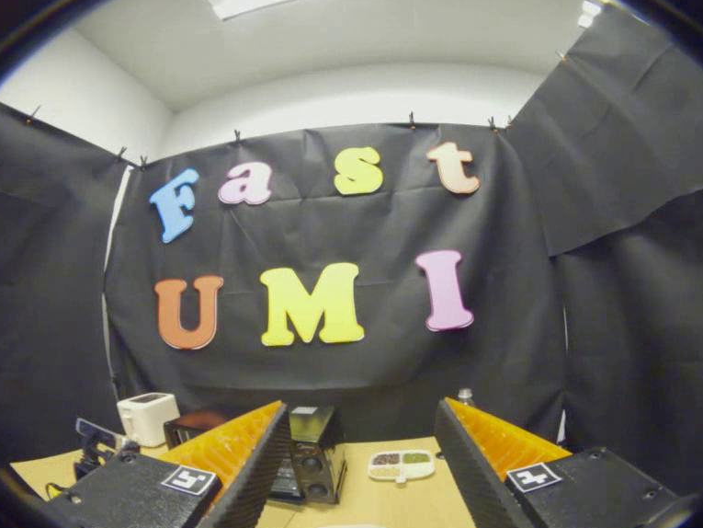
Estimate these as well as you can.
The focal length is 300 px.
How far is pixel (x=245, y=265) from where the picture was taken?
Maybe 1.049 m.
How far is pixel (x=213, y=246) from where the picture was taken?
Maybe 1.062 m.
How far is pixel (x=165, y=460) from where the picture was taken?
Maybe 0.067 m.
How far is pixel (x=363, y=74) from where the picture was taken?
Maybe 1.511 m.
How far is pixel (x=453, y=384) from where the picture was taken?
Maybe 0.871 m.
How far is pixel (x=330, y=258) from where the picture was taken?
Maybe 1.051 m.
